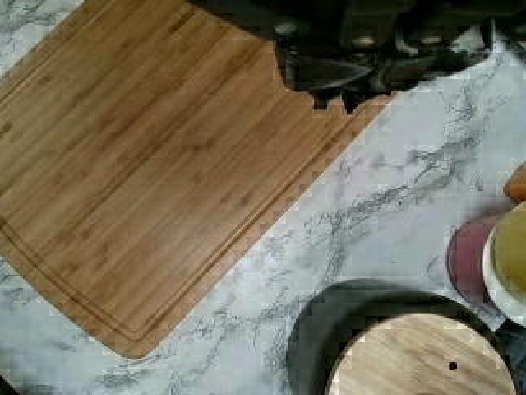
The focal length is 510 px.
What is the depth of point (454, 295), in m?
0.528
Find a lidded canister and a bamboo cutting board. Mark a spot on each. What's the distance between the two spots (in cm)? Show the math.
Lidded canister: pixel (423, 353), depth ≈ 36.8 cm
Bamboo cutting board: pixel (129, 173), depth ≈ 50.3 cm
Gap in the image plane ≈ 27.9 cm
Depth gap = 50.3 − 36.8 = 13.5 cm
Distance = √(gap in the image plane² + depth gap²) = √(27.9² + 13.5²) = 31.0 cm
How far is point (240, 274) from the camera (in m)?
0.510
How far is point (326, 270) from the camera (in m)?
0.519
